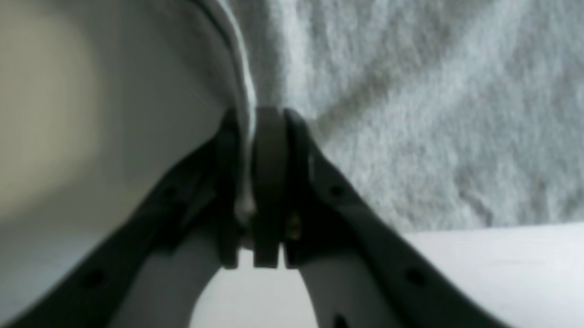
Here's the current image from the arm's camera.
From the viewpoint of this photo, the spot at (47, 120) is four inches away.
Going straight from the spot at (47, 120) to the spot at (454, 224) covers six inches.
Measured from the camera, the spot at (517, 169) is six inches away.
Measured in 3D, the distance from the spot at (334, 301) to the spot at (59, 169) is three inches.
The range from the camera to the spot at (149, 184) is four inches.
